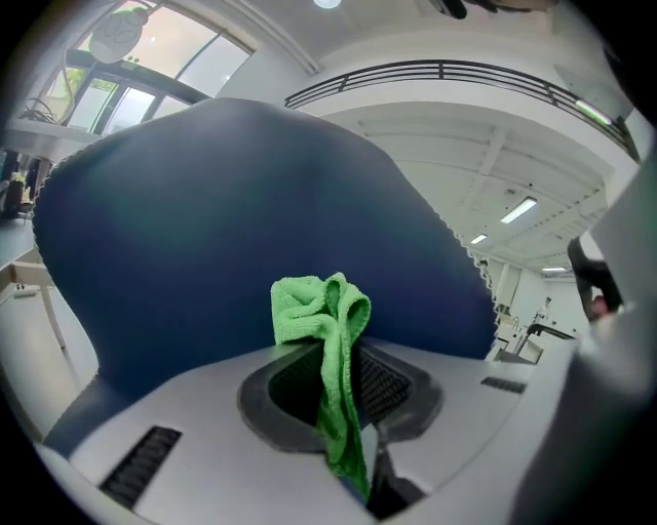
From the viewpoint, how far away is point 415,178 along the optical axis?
2.81m

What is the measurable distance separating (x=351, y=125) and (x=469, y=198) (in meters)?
2.65

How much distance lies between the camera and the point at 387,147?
2.17 m

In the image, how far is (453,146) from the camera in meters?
1.55

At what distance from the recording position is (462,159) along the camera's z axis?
169.1cm

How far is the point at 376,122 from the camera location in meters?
1.73

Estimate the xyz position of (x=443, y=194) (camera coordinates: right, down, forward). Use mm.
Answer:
(2526, -1539, 2878)

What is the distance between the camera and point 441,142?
5.198 feet

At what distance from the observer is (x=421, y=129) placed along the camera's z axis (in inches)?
60.93

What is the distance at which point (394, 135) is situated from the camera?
1.86 meters

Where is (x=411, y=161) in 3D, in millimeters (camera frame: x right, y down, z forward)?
(1429, -1818, 2319)

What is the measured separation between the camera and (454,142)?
147.0 cm

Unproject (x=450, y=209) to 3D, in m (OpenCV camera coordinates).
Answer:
(3.120, -1.397, 3.391)
